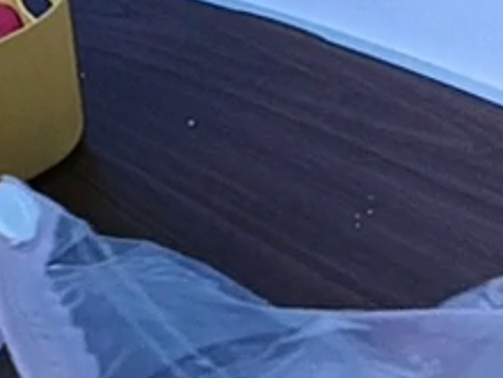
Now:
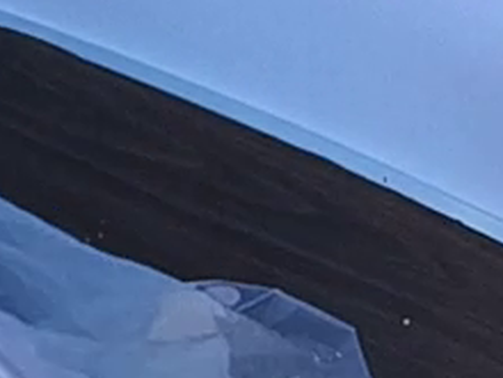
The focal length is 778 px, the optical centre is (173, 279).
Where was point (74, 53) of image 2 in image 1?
[322, 37]
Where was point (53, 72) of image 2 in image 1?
[303, 54]
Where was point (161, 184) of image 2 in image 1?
[429, 163]
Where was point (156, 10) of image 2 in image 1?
out of view
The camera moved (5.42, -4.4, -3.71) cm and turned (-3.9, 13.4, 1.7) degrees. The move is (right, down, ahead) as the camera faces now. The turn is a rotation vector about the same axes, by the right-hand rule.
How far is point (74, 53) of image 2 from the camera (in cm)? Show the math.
Same point in image 1: (322, 37)
Lens distortion: too large to triangulate
Depth: about 60.3 cm
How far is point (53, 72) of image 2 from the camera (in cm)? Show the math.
Same point in image 1: (303, 54)
Lens distortion: too large to triangulate
Depth: about 58.8 cm
